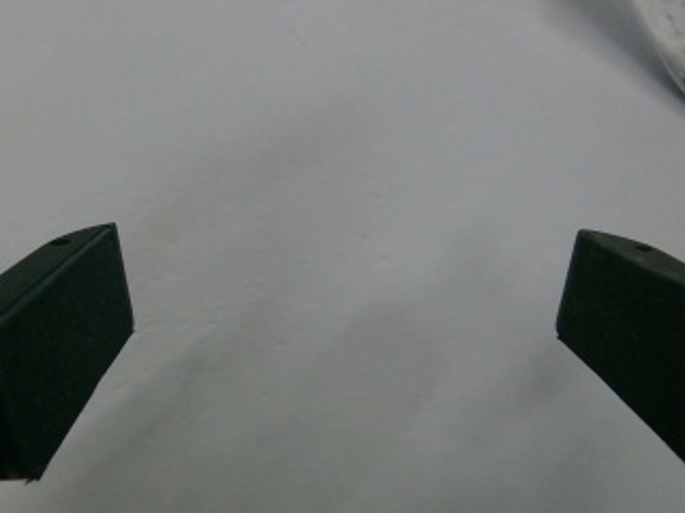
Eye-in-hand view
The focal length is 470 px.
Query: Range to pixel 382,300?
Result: 134mm
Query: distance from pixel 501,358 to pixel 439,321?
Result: 19mm
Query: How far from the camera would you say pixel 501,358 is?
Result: 129mm
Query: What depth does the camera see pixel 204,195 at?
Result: 147mm
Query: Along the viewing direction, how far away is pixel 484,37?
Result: 187mm
